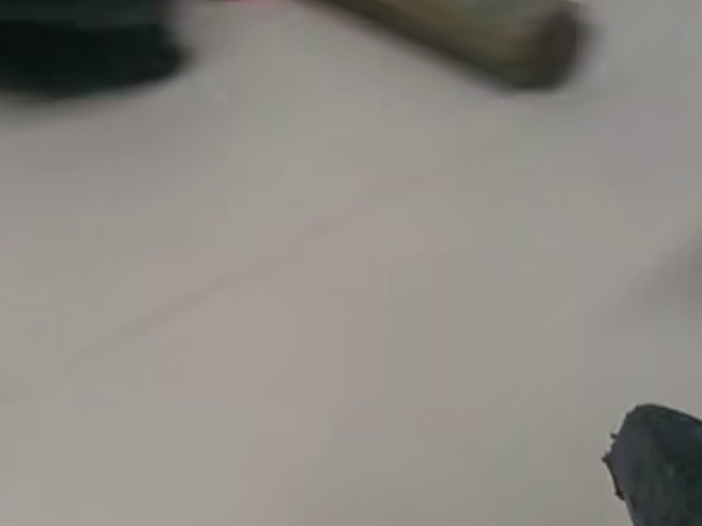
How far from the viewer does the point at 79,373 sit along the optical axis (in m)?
0.267

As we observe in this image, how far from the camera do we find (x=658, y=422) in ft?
0.324

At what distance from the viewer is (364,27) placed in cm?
47.2

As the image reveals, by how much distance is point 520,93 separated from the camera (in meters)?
0.432

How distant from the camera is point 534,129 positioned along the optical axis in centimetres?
40.7

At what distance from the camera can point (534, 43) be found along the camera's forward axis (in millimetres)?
421
